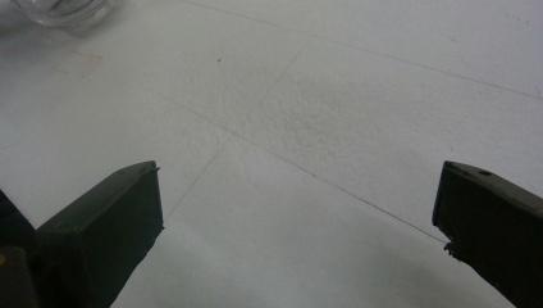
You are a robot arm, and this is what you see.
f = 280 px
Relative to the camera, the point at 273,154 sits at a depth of 0.156 m.
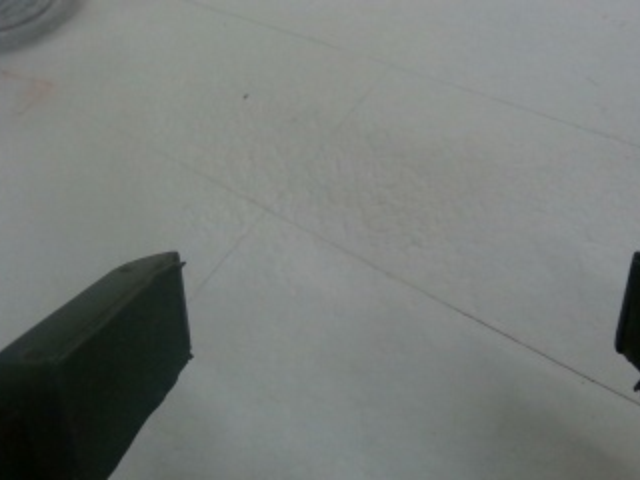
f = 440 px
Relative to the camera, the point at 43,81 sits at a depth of 0.238 m.
